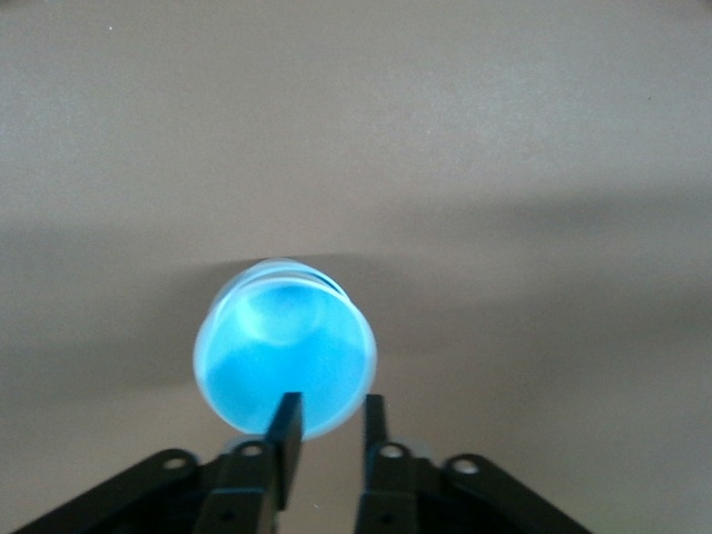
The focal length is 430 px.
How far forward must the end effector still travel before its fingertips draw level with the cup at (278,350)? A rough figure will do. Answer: Approx. 4 inches.
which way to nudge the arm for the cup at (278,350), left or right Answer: Hmm, left.
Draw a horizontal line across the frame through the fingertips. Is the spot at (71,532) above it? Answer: No.
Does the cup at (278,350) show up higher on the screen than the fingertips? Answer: Yes.
